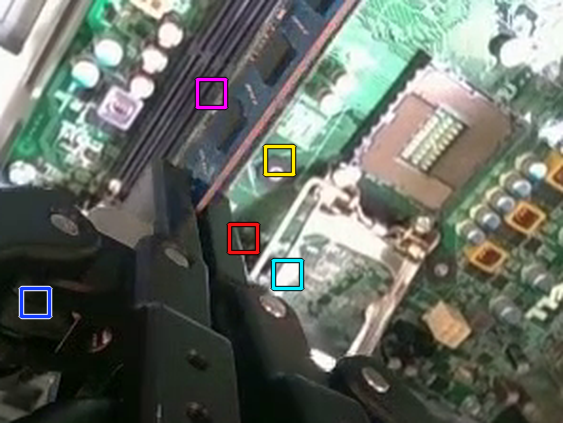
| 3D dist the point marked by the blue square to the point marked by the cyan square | 177 millimeters |
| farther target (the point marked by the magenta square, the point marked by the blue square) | The point marked by the magenta square |
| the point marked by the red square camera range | 267 millimeters |
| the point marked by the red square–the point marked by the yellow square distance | 32 millimeters |
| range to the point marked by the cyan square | 278 millimeters |
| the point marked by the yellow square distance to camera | 255 millimeters |
